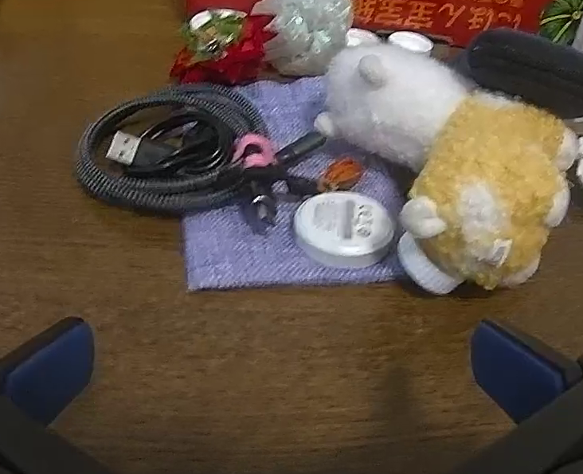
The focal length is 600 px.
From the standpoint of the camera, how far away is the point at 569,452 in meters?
0.072

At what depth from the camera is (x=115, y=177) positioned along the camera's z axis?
0.802ft

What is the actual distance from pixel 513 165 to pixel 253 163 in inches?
4.14

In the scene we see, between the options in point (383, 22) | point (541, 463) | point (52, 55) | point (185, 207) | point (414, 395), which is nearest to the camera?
point (541, 463)

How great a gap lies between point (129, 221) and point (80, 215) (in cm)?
2.2

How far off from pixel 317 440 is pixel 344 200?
104 millimetres

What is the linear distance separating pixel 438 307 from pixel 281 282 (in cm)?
6.2

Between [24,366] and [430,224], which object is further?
[430,224]

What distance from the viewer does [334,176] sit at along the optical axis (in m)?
0.255

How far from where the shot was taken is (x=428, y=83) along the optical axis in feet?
0.798

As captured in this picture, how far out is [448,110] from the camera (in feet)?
0.779

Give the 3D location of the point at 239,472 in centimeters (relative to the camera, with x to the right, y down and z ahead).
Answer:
(-1.6, 7.2, 17.2)

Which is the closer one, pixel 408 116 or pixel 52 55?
pixel 408 116

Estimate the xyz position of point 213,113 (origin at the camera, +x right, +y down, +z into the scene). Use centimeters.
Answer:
(-3.6, -5.8, 27.3)

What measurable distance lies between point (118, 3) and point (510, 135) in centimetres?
32.4

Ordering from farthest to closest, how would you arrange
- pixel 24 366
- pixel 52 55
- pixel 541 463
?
pixel 52 55
pixel 24 366
pixel 541 463

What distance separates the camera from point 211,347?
0.670 ft

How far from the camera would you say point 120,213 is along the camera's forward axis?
246mm

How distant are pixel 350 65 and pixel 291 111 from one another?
58mm

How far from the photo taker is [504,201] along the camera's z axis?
0.631ft

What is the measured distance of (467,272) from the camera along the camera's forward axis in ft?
0.686

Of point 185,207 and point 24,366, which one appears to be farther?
point 185,207

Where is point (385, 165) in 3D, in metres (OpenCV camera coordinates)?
(0.045, -0.034, 0.282)
